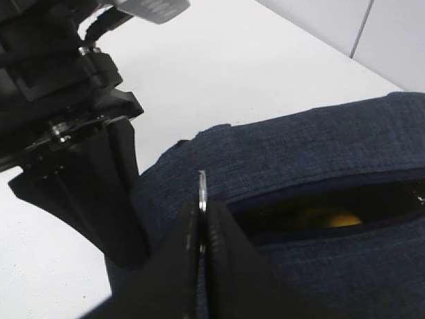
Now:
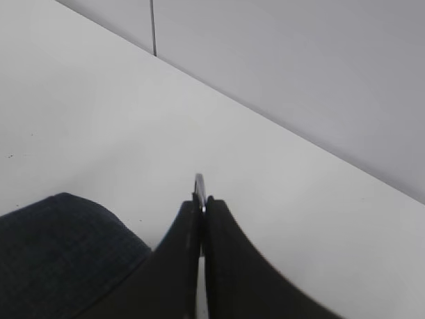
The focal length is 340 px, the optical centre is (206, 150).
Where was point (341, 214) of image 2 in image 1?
out of view
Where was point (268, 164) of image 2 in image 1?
out of view
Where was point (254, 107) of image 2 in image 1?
out of view
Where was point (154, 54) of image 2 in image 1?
[350, 56]
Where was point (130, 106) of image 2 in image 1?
[335, 100]
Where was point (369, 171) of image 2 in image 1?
out of view
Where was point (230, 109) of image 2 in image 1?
out of view
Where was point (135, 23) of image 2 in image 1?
[342, 28]
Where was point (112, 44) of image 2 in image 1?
[312, 44]
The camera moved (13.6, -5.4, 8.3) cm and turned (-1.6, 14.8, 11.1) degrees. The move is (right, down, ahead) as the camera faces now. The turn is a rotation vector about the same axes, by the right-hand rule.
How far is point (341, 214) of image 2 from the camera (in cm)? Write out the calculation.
Match in image 1: out of view, so can't triangulate
Estimated depth ~ 35.0 cm
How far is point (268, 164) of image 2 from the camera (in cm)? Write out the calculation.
Match in image 1: out of view, so can't triangulate
Estimated depth ~ 39.1 cm
